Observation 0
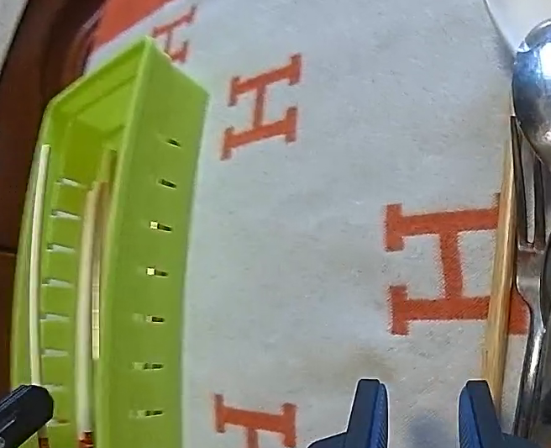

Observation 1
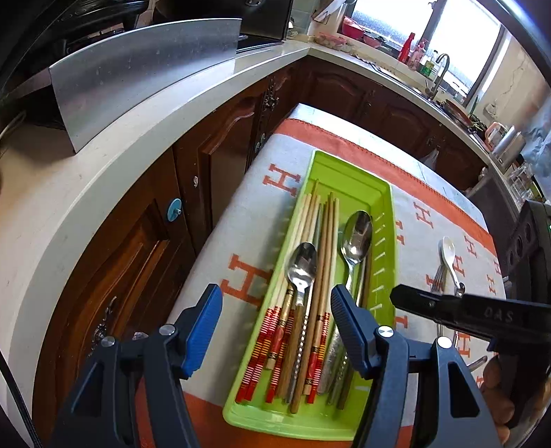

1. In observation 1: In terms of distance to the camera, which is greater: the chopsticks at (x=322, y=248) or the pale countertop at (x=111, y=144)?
the chopsticks
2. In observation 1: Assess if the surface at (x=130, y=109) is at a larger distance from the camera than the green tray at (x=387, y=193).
no
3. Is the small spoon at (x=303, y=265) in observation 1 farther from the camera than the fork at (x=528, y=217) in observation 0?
yes
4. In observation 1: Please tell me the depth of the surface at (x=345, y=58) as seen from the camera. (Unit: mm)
692 mm
